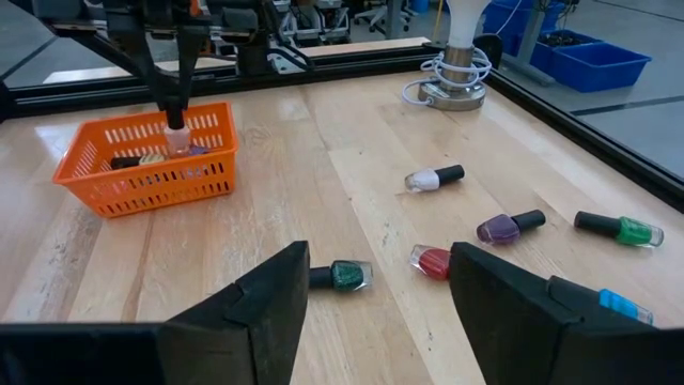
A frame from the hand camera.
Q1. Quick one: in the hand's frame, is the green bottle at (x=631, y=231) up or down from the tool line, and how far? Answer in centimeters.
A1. down: 7.6 cm

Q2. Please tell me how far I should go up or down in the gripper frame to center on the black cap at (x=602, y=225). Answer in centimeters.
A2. down: 7.5 cm

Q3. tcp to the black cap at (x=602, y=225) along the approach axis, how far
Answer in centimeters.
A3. around 17.4 cm

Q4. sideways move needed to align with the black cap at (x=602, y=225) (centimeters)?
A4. right: 21.4 cm

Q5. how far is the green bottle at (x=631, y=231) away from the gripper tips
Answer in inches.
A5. around 11.6 in

